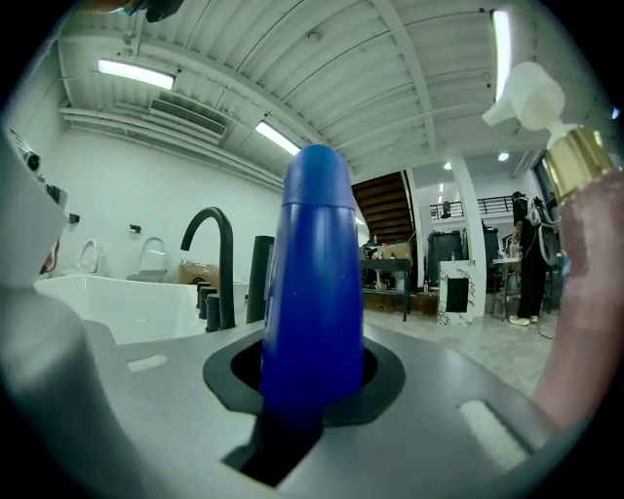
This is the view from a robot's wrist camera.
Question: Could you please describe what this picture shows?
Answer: A wide-angle view from a gripper shows a blue bottle up close, with a white basin, a dark curved faucet and a bright workshop-like room behind it.

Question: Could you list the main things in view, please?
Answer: In view are a blue bottle, a pinkish bottle with a white and gold pump, a dark faucet, a white basin, ceiling lights, a table and a person in dark clothes.

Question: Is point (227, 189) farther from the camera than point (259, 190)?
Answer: no

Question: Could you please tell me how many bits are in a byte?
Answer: Eight bits

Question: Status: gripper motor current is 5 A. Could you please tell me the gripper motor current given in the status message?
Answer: The gripper motor current is 5 A.

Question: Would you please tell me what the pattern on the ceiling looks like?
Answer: The ceiling has a ribbed pattern of parallel ridges.

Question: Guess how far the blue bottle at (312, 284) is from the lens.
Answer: 0.05 metres

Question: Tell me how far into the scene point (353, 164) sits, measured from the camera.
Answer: 2.76 metres

